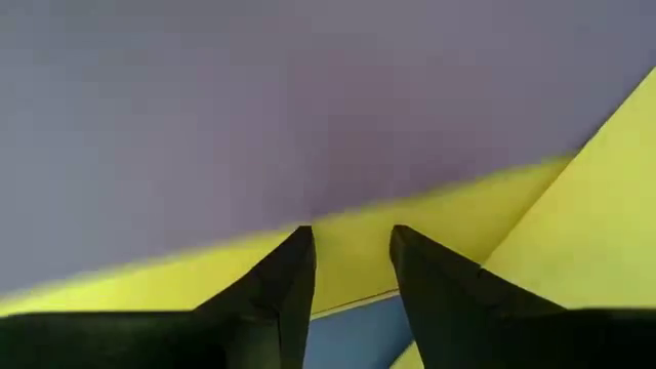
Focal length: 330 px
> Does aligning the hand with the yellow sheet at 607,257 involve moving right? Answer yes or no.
yes
